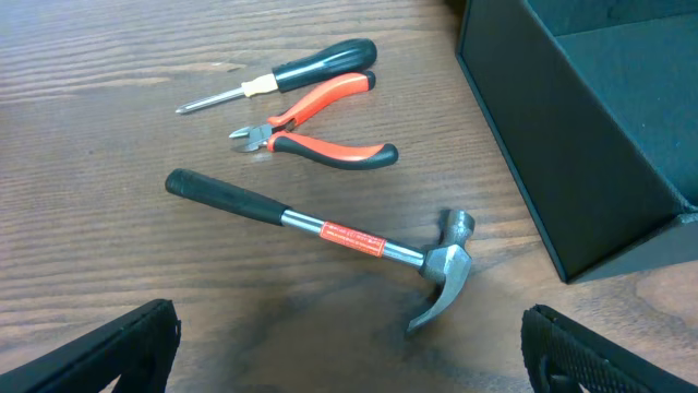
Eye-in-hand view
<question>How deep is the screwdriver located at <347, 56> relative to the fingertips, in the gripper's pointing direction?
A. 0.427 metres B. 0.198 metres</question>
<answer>B.</answer>
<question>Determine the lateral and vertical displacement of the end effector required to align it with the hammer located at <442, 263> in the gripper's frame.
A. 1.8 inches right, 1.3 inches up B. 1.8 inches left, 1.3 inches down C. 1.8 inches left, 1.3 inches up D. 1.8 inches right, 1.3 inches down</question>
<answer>D.</answer>
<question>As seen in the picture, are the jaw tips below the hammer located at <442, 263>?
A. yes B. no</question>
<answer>A.</answer>
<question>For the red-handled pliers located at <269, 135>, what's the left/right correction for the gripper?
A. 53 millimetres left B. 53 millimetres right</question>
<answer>A.</answer>
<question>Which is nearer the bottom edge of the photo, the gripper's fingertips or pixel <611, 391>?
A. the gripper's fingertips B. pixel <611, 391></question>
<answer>B.</answer>
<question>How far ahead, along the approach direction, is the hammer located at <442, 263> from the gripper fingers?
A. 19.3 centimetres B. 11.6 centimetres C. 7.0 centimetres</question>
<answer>C.</answer>
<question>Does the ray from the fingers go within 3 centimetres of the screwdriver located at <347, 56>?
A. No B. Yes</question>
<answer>A.</answer>
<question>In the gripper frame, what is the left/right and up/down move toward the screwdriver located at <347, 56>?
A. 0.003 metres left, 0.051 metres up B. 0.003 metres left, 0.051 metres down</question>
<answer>A.</answer>
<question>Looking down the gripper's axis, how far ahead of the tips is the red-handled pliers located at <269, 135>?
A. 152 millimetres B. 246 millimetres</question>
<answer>A.</answer>
